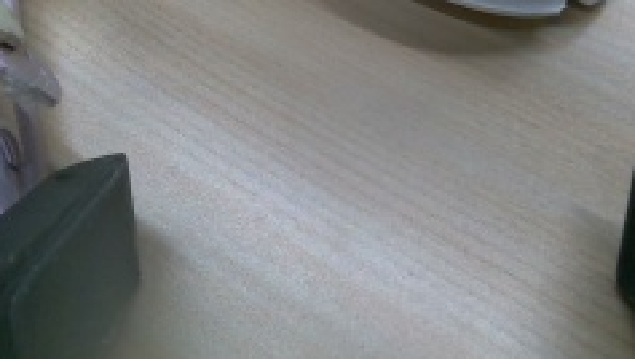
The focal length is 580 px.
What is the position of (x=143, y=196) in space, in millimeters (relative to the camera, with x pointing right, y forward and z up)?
(-32, 109, -3)

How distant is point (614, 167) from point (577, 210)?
0.012 meters

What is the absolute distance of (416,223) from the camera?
105 mm

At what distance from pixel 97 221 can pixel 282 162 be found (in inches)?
1.61

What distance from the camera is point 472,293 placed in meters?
0.100

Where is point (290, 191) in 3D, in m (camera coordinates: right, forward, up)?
(-0.005, 0.108, -0.002)

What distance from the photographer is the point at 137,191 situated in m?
0.110

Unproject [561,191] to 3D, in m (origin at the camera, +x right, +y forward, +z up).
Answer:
(0.045, 0.107, -0.002)

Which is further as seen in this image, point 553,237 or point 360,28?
point 360,28

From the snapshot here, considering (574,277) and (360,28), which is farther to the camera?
(360,28)

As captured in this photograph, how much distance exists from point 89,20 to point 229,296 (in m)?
0.070

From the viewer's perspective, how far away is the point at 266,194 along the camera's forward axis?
10.8 centimetres

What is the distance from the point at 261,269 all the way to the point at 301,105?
0.111 feet

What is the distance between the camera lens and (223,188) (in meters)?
0.109

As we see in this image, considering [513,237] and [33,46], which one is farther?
[33,46]

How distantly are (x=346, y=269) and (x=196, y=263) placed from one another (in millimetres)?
26

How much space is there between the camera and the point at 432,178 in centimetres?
10.9

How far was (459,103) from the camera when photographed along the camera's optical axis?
0.378 ft

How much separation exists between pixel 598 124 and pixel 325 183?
55 millimetres

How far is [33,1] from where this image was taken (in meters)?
0.129

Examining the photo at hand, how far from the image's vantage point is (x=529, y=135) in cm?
11.2
